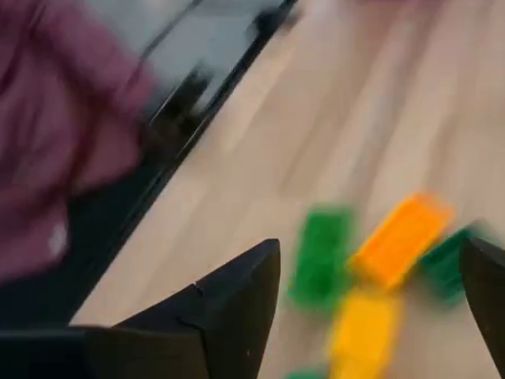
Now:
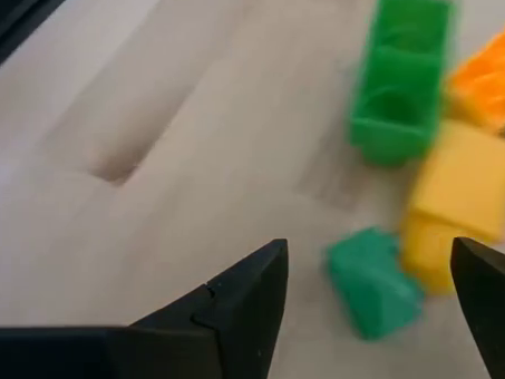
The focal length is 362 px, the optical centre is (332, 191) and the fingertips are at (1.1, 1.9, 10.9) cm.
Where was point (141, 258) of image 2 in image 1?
out of view
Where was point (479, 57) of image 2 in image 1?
[374, 238]
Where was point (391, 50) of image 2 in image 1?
[316, 245]
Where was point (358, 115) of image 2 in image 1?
[296, 292]
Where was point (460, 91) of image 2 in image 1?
[363, 264]
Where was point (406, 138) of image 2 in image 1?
[324, 305]
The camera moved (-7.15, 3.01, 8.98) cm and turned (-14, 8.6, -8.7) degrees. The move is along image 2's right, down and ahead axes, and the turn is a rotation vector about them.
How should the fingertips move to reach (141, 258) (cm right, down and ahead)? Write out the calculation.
Same point in image 1: out of view, so can't triangulate
Depth ~ 14.9 cm
Right of the camera = (x - centre x) * depth / focal length = (141 - 332) * 14.9 / 362 = -7.9 cm
Down from the camera = (y - centre y) * depth / focal length = (258 - 191) * 14.9 / 362 = 2.8 cm
Offset = (right, down, depth) - fingertips = (-7.9, 2.8, 14.9) - (1.1, 1.9, 10.9) = (-9.0, 0.9, 4.0) cm
Between the fingers? no
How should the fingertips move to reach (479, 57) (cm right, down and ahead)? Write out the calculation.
Same point in image 1: (374, 238)
Lens distortion: small
Without the rotation = (374, 238) rotated by (14, -8.6, 8.7) degrees = (319, 151)
Parallax in x = 319 - 479 = -160 px
Pixels from centre = 319 - 332 = -13 px
Depth = (focal length * move right - pixels from centre * move ahead) / parallax = (362 * (-7.15) - (-13) * 8.98) / (-160) = (-2588.3 - (-116.74)) / (-160) = -2471.56 / (-160) = 15.4 cm
Right of the camera = (x - centre x) * depth / focal length = (479 - 332) * 15.4 / 362 = 6.3 cm
Down from the camera = (y - centre y) * depth / focal length = (57 - 191) * 15.4 / 362 = -5.7 cm
Offset = (right, down, depth) - fingertips = (6.3, -5.7, 15.4) - (1.1, 1.9, 10.9) = (5.2, -7.6, 4.5) cm
Between the fingers? no
